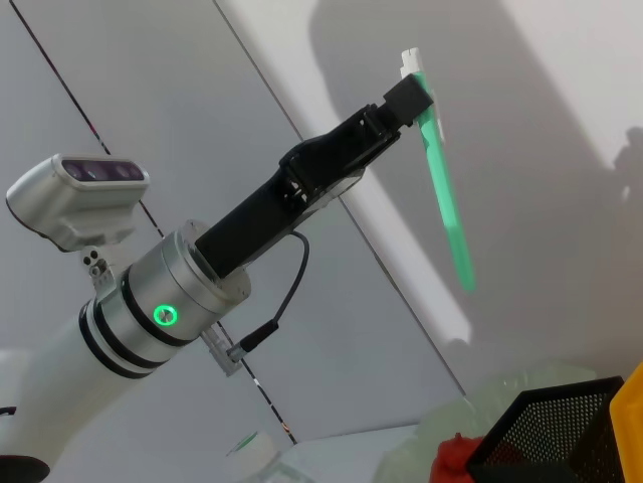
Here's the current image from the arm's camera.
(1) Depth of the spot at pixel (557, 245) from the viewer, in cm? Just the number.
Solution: 52.7
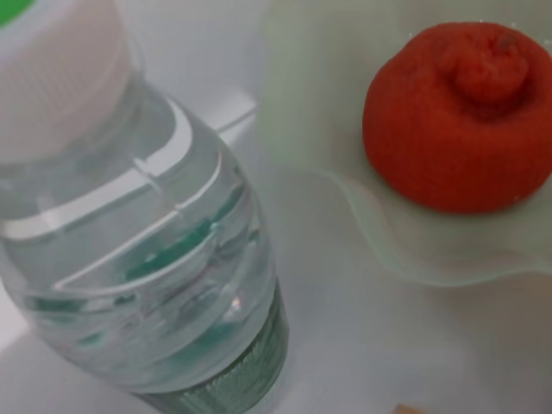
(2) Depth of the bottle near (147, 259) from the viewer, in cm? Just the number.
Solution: 9.5
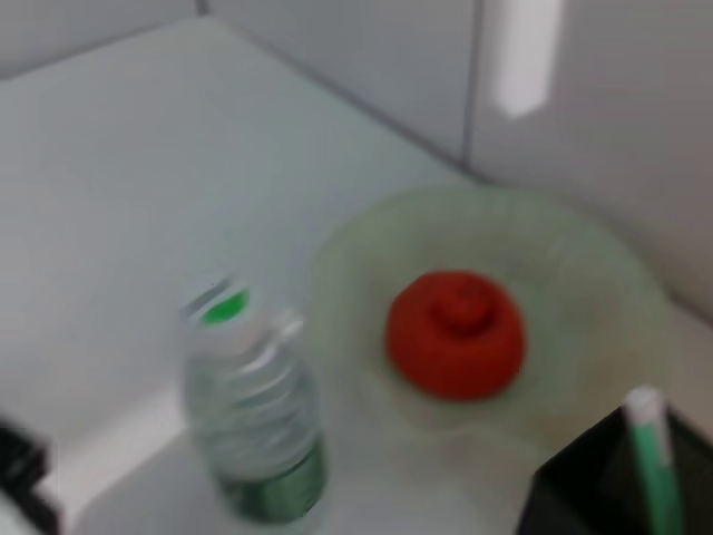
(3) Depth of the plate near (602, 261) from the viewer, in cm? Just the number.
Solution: 44.4
